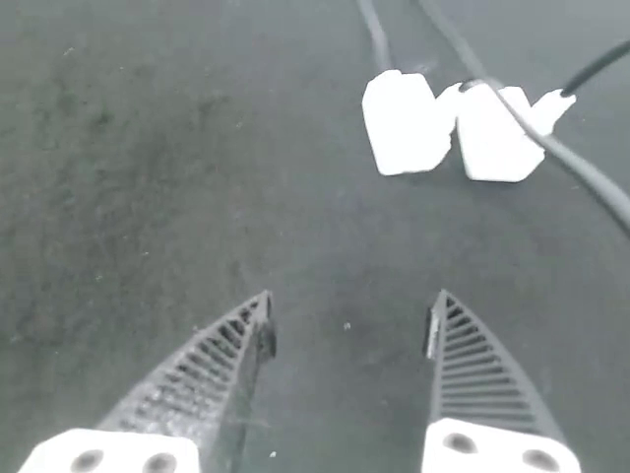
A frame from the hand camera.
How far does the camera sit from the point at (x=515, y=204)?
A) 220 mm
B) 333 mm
A)
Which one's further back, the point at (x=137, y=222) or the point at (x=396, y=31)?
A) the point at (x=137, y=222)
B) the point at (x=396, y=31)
B)
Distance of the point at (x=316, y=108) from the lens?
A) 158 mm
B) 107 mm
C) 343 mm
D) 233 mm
D)
